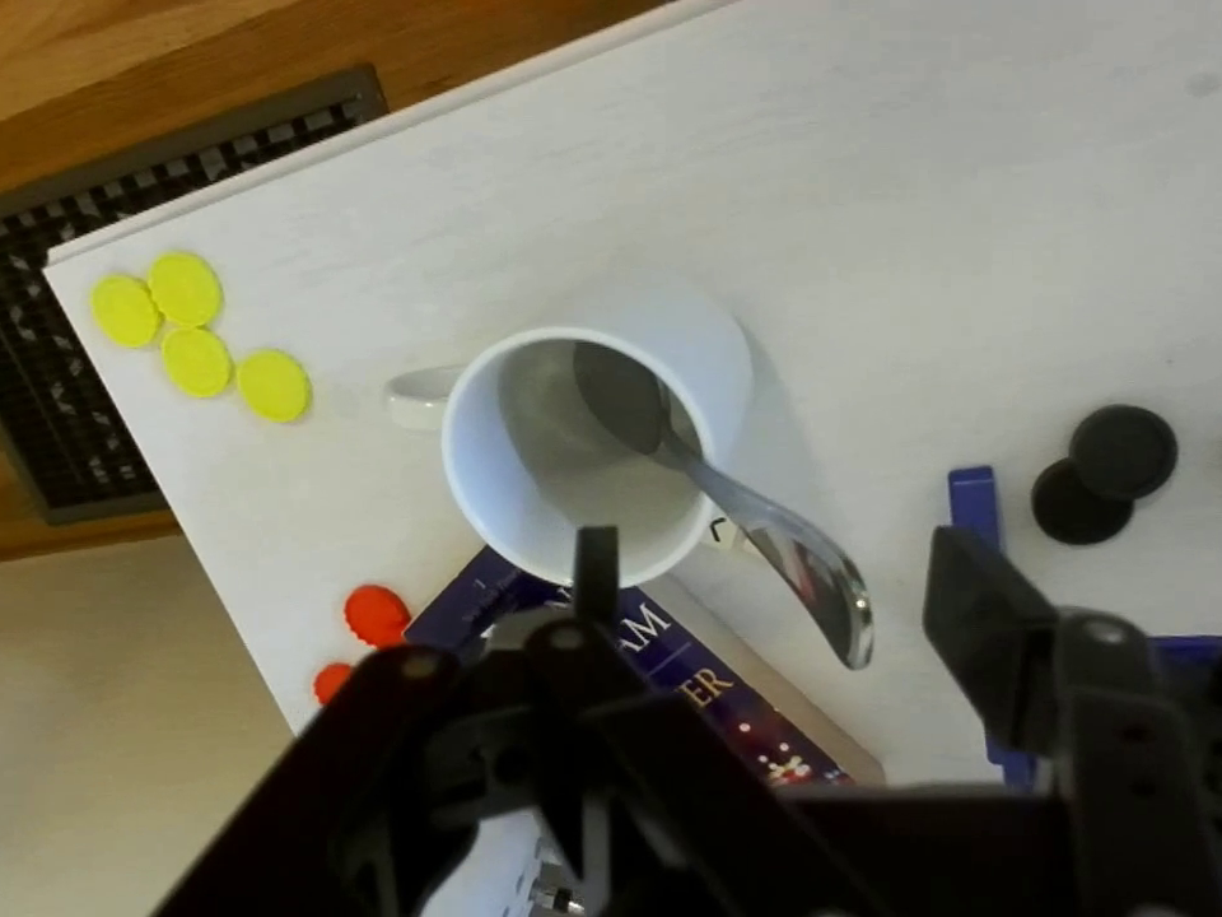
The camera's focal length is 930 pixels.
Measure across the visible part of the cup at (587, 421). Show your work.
Actual span ≈ 7.9 cm
Edge pixels: (543, 322), (657, 575)
Span in the image = √((657 − 543)² + (575 − 322)²) = 277 px
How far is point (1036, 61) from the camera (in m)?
0.28
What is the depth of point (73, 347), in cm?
133.8
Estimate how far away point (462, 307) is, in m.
0.37
